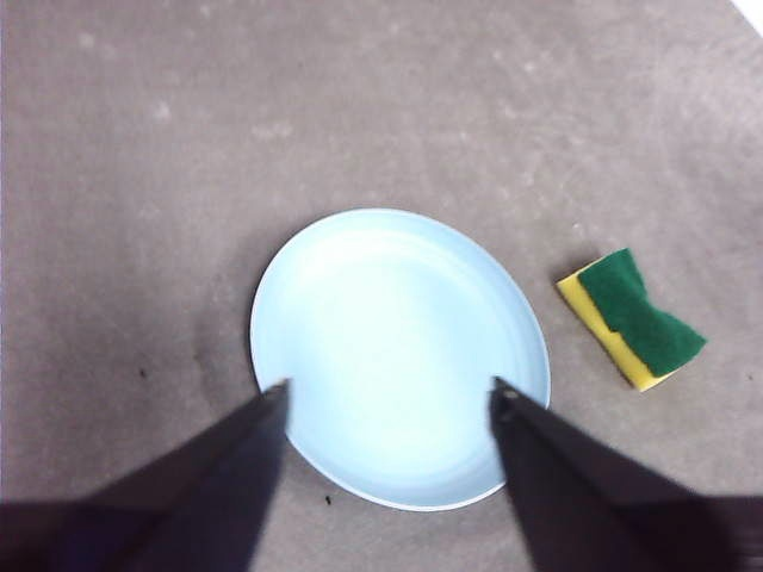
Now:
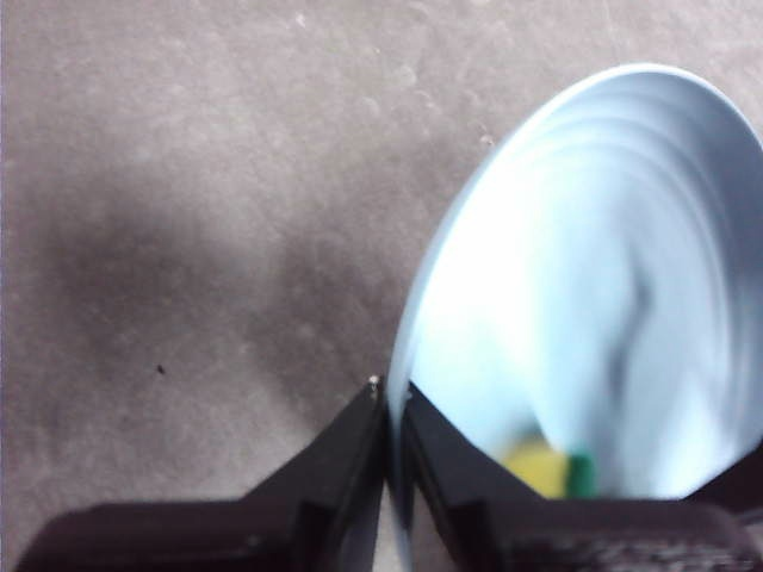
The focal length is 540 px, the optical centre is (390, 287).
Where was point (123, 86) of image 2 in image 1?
[363, 157]
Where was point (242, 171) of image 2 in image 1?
[425, 216]
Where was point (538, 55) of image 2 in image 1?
[615, 180]
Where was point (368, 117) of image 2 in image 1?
[502, 199]
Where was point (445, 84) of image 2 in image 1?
[551, 187]
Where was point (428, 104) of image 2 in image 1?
[540, 198]
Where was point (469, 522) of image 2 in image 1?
on the gripper
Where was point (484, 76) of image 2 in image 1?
[577, 187]
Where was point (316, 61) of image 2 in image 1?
[472, 161]
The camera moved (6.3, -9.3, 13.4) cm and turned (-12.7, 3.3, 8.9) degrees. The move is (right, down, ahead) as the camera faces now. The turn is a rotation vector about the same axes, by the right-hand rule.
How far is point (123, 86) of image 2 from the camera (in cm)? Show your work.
Same point in image 1: (363, 157)
Lens distortion: small
With the camera's turn undone = (363, 157) rotated by (12.7, -3.3, -8.9) degrees = (297, 29)
Parallax in x = 297 - 123 = 174 px
Pixels from centre = 297 - 390 = -93 px
Depth = (focal length * move right - pixels from centre * move ahead) / parallax = (540 * 6.3 - (-93) * 13.4) / 174 = (3402 - (-1246.2)) / 174 = 4648.2 / 174 = 26.7 cm
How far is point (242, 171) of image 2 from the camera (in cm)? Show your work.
Same point in image 1: (425, 216)
Lens distortion: small
With the camera's turn undone = (425, 216) rotated by (12.7, -3.3, -8.9) degrees = (373, 87)
Parallax in x = 373 - 242 = 131 px
Pixels from centre = 373 - 390 = -17 px
Depth = (focal length * move right - pixels from centre * move ahead) / parallax = (540 * 6.3 - (-17) * 13.4) / 131 = (3402 - (-227.8)) / 131 = 3629.8 / 131 = 27.7 cm
